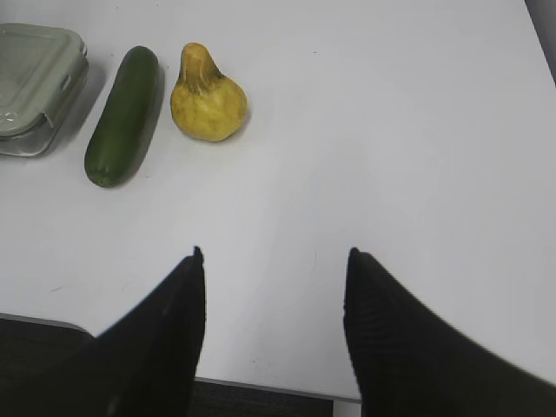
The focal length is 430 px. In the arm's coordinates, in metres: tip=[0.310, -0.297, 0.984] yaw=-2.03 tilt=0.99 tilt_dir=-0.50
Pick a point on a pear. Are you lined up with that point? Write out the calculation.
Pear: pixel (207, 98)
Going straight down, the gripper lands at: (253, 392)
Offset right in the image ≈ -0.046 m
Offset up in the image ≈ 0.236 m
Image right, in the arm's axes = (cos(yaw), sin(yaw)) = (cos(-2.03), sin(-2.03)) = (-0.443, -0.896)
Image up, in the arm's axes = (-sin(yaw), cos(yaw)) = (0.896, -0.443)
Move = offset right × image right + offset up × image up = -0.046 × (-0.443, -0.896) + 0.236 × (0.896, -0.443) = (0.232, -0.063) m
New position = tip + move = (0.310, -0.297) + (0.232, -0.063) = (0.542, -0.360) m
Length of the move = √(0.232² + (-0.063)²) = 0.240 m
Lined up (within 0.02 m)? 0.240 ≥ 0.02, so no
